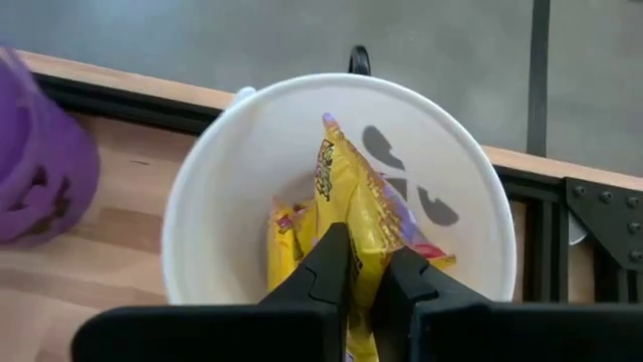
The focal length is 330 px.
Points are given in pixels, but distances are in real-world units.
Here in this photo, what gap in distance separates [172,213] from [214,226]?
1.16 inches

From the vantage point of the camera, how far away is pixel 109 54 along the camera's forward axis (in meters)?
1.244

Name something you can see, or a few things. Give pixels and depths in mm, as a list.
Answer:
- yellow candy packet (351, 201): 98 mm

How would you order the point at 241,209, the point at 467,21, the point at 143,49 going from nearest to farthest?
the point at 241,209 → the point at 143,49 → the point at 467,21

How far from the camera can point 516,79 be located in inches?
50.98

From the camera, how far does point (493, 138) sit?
1223mm

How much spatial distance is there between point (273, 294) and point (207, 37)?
4.678 feet

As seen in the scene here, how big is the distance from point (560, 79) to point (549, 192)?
1.375 metres

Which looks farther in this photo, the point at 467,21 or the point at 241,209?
the point at 467,21

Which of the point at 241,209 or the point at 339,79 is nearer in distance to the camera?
the point at 339,79

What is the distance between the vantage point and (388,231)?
87mm

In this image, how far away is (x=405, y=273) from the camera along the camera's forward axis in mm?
71

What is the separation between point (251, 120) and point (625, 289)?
277 mm

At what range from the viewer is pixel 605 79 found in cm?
132.0

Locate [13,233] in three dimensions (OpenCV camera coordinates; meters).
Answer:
(-0.193, 0.032, 0.198)

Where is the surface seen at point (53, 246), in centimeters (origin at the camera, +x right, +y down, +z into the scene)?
(-20.4, 4.9, 24.0)

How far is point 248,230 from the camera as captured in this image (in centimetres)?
19.3

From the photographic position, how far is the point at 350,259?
85 mm
